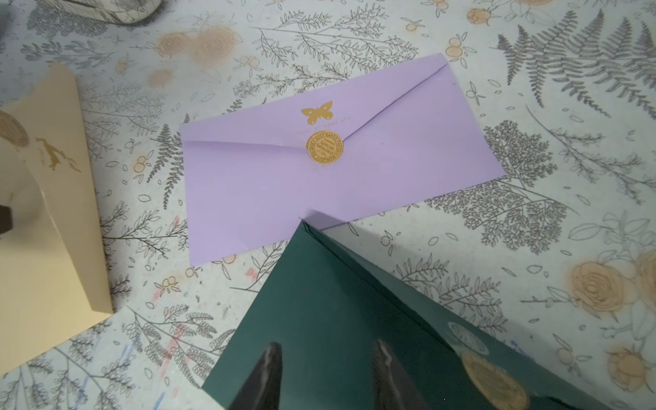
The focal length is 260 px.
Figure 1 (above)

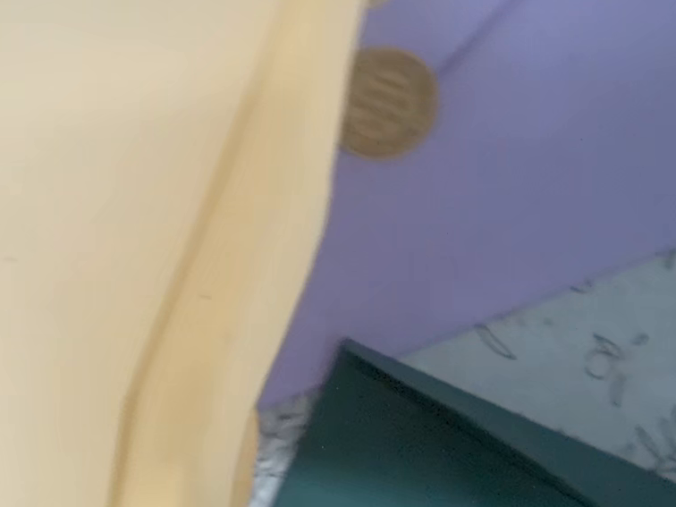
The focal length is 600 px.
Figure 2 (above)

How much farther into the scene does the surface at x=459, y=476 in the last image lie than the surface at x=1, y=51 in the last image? Approximately 5.7 cm
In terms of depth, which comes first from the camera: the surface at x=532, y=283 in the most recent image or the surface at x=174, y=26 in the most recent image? The surface at x=174, y=26 in the most recent image
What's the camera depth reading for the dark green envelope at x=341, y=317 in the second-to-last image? Approximately 15.6 cm
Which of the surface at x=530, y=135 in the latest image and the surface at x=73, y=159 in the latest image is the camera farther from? The surface at x=530, y=135 in the latest image
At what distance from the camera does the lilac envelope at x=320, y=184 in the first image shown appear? Approximately 18.6 cm
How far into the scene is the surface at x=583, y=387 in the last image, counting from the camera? Approximately 16.6 cm
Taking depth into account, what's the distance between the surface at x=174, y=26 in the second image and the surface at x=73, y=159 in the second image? Approximately 3.1 cm
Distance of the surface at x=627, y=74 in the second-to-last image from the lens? Approximately 19.7 cm
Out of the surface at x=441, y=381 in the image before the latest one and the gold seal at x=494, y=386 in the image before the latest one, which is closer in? The gold seal at x=494, y=386 in the image before the latest one
